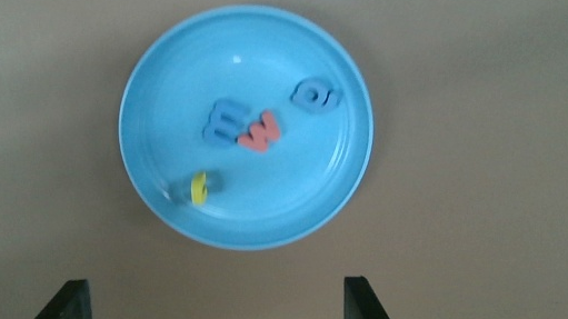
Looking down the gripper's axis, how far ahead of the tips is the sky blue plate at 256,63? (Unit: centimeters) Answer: 18.9cm
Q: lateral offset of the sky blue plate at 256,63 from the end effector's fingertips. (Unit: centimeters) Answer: right by 2.0cm
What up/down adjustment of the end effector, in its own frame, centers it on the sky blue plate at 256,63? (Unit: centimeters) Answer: up by 8.9cm
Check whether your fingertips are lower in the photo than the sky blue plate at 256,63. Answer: yes
